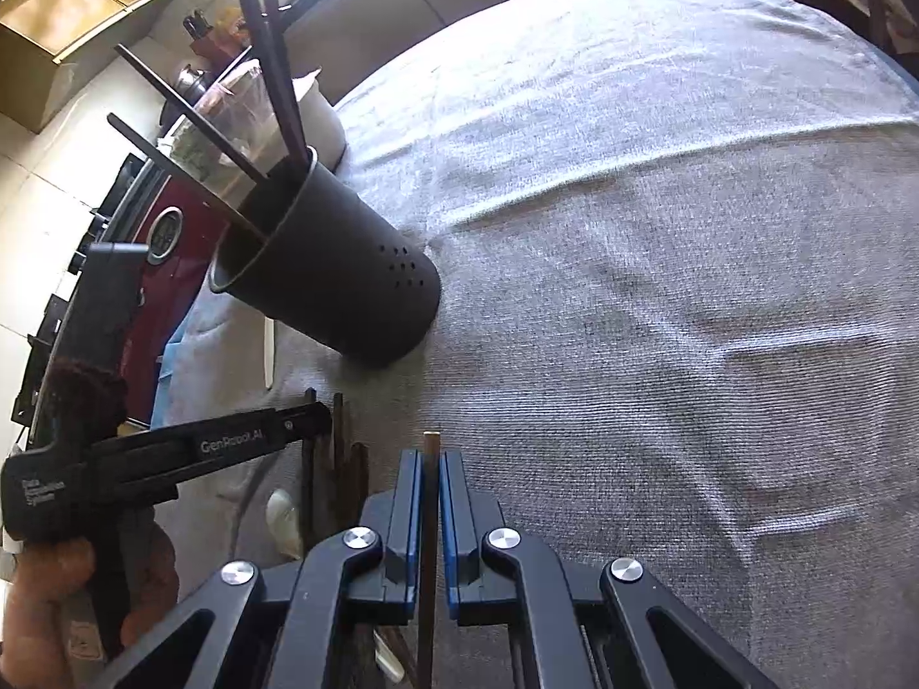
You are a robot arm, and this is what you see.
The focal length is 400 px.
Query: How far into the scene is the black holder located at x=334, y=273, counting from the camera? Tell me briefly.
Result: The black holder located at x=334, y=273 is at a depth of 16.5 cm.
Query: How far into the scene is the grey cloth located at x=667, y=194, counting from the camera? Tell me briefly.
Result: The grey cloth located at x=667, y=194 is at a depth of 15.5 cm.
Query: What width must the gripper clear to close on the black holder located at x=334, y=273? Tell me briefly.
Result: The black holder located at x=334, y=273 is roughly 6.8 cm across.
